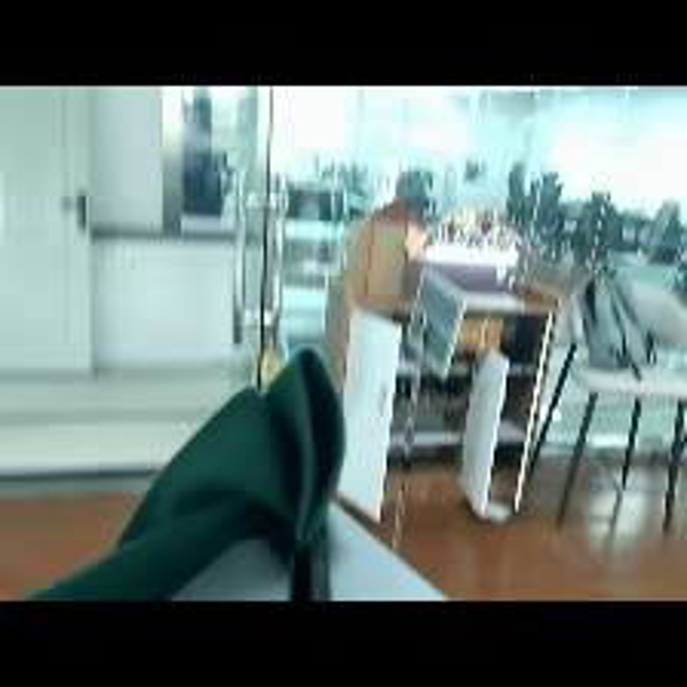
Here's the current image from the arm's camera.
Compute the norm of the vector from point (167,262) to point (139,167).
[A] 91 centimeters
[B] 37 centimeters
[C] 58 centimeters
[D] 142 centimeters
Answer: B
Let me know whether point (167,262) is farther from the camera than 590 centimeters.
[A] Yes
[B] No
Answer: B
Is point (479,191) out past 430 centimeters from the camera?
[A] Yes
[B] No
Answer: B
Find the distance between point (139,167) and the camera.
[A] 161 centimeters
[B] 262 centimeters
Answer: B
how far away is point (157,360) from the camera in this shot
[A] 145 centimeters
[B] 72 centimeters
[C] 289 centimeters
Answer: C
Depth of point (145,121) from the viewer?
[A] 257 centimeters
[B] 513 centimeters
Answer: A
Between point (219,277) and point (437,415), what's closest to the camera?
[A] point (437,415)
[B] point (219,277)
Answer: A
If I drew a straight line from point (479,191) to point (219,277), how long would it be?
[A] 23 centimeters
[B] 105 centimeters
[C] 49 centimeters
[D] 225 centimeters
Answer: B
